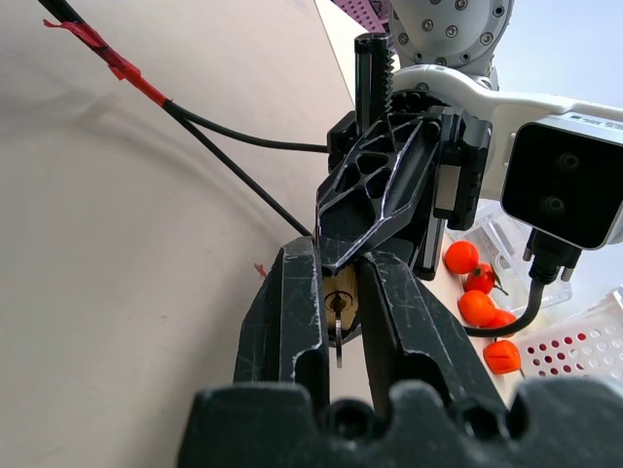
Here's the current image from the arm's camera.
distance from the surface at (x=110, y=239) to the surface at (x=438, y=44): 7 inches.
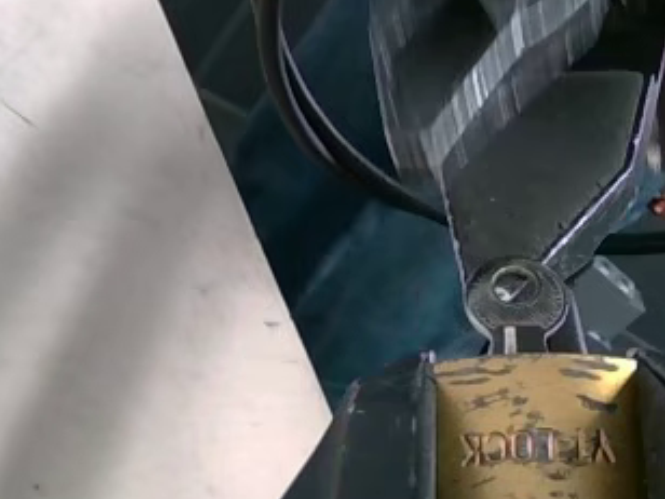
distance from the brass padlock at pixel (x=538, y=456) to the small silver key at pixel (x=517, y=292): 1 inch.
